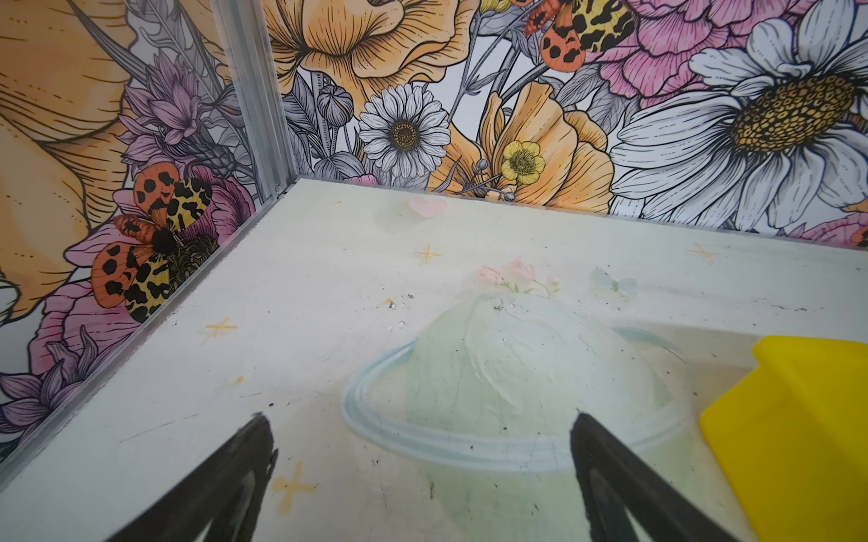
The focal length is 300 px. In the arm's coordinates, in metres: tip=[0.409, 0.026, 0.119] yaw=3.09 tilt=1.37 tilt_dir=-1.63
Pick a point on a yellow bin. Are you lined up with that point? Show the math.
Yellow bin: at (785, 430)
Where the gripper would land, going straight down: (411, 536)
Offset right in the picture ≈ 0.186 m
Offset up in the picture ≈ 0.028 m
Picture right, in the arm's axes = (cos(yaw), sin(yaw)) = (cos(3.09), sin(3.09)) = (-0.999, 0.052)
Picture up, in the arm's axes = (-sin(yaw), cos(yaw)) = (-0.052, -0.999)
Move = offset right × picture right + offset up × picture up = 0.186 × (-0.999, 0.052) + 0.028 × (-0.052, -0.999) = (-0.187, -0.018) m
Goal = tip + move = (0.409, 0.026) + (-0.187, -0.018) = (0.222, 0.008) m
Length of the move = √((-0.187)² + (-0.018)²) = 0.188 m
Lined up (within 0.02 m)? 0.188 ≥ 0.02, so no
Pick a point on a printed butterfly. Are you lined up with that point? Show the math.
Printed butterfly: at (131, 277)
Where the gripper would land, going straight down: (411, 536)
Offset right in the picture ≈ -0.267 m
Offset up in the picture ≈ 0.175 m
Picture right, in the arm's axes = (cos(yaw), sin(yaw)) = (cos(3.09), sin(3.09)) = (-0.999, 0.052)
Picture up, in the arm's axes = (-sin(yaw), cos(yaw)) = (-0.052, -0.999)
Move = offset right × picture right + offset up × picture up = -0.267 × (-0.999, 0.052) + 0.175 × (-0.052, -0.999) = (0.258, -0.189) m
Goal = tip + move = (0.409, 0.026) + (0.258, -0.189) = (0.667, -0.163) m
Length of the move = √(0.258² + (-0.189)²) = 0.320 m
Lined up (within 0.02 m)? 0.320 ≥ 0.02, so no
